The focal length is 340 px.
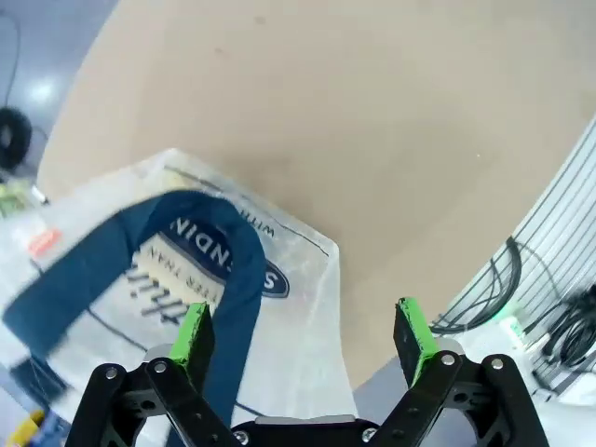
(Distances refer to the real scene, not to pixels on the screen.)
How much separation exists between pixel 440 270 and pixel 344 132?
21.5 centimetres

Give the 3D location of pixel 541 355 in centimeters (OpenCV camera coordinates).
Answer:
(55.9, 29.3, 59.1)

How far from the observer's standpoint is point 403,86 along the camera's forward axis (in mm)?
340

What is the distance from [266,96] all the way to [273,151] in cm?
6.4

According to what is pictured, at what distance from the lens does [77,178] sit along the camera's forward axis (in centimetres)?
41.1

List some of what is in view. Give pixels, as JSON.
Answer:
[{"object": "shopping bag", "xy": [101, 251]}]

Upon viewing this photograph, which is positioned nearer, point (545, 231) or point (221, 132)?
point (221, 132)

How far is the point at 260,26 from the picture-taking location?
1.087 feet

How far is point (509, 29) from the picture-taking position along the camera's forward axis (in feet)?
0.979

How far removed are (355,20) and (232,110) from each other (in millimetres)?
174

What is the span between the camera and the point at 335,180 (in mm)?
383

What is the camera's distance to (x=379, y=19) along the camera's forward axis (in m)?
0.317

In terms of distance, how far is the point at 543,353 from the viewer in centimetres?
59.0

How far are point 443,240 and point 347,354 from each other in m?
0.214

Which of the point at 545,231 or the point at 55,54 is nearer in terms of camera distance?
the point at 545,231

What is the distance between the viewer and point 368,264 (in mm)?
415

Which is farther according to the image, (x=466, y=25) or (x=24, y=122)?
(x=24, y=122)

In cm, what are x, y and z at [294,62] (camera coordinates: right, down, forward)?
(-0.3, -18.2, 34.3)
